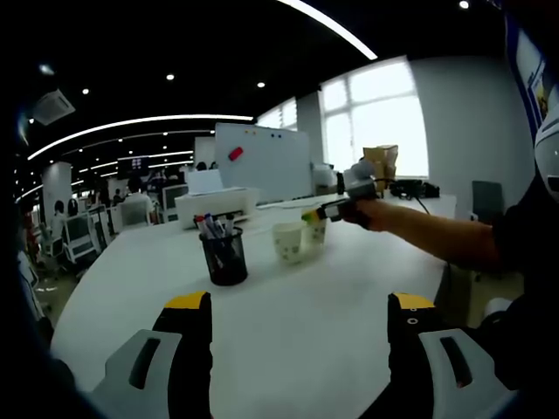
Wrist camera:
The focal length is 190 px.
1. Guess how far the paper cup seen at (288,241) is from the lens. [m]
The depth is 0.385m.
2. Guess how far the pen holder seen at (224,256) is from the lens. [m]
The depth is 0.311m.
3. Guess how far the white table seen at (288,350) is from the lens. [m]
The depth is 0.171m.
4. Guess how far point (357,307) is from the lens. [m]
The depth is 0.238m.
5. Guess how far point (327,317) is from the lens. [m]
The depth is 0.226m.
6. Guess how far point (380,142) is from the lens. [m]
The depth is 2.259m.
